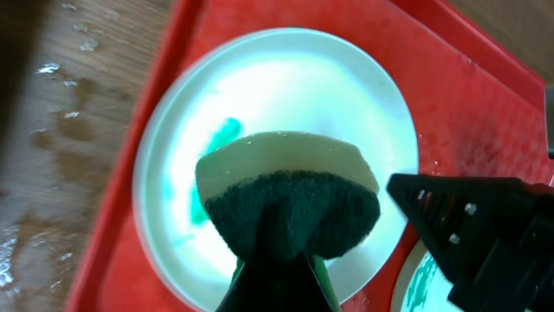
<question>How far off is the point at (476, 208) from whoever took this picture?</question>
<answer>Depth: 17.2 cm.</answer>
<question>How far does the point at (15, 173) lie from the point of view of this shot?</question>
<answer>15.2 cm or so.</answer>
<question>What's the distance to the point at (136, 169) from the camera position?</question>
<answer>Around 16.8 cm.</answer>
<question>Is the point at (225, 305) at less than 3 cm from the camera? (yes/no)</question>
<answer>No.</answer>
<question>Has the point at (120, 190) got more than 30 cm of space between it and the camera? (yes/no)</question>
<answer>No.</answer>
